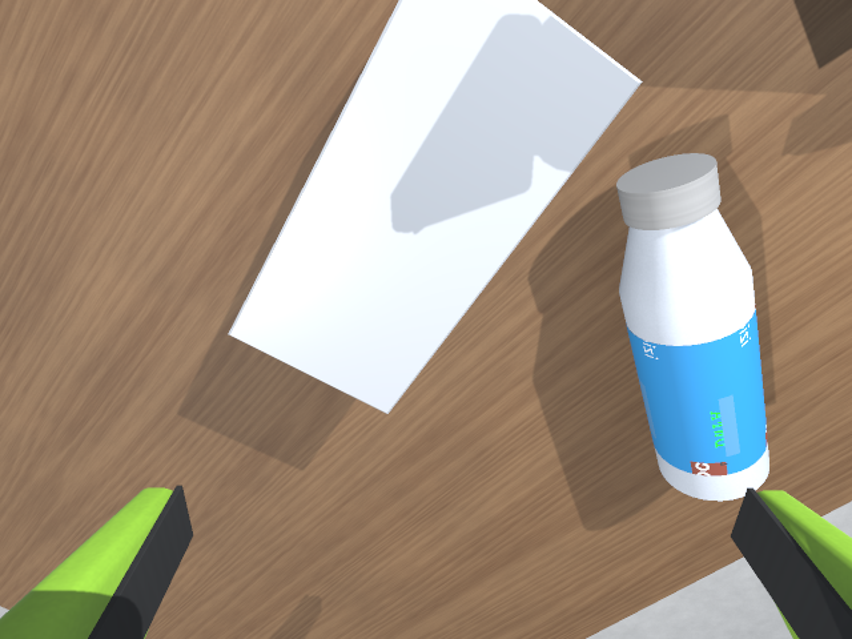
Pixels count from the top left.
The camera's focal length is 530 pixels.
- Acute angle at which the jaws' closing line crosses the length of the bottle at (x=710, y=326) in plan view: 68 degrees
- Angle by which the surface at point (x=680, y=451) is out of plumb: 45 degrees
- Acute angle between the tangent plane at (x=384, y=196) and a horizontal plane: 0 degrees
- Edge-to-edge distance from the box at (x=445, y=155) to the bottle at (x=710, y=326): 25 mm
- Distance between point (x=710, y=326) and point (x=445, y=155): 106 mm
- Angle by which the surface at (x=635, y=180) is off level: 90 degrees
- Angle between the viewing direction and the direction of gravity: 30 degrees
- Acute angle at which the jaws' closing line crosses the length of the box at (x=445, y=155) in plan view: 59 degrees
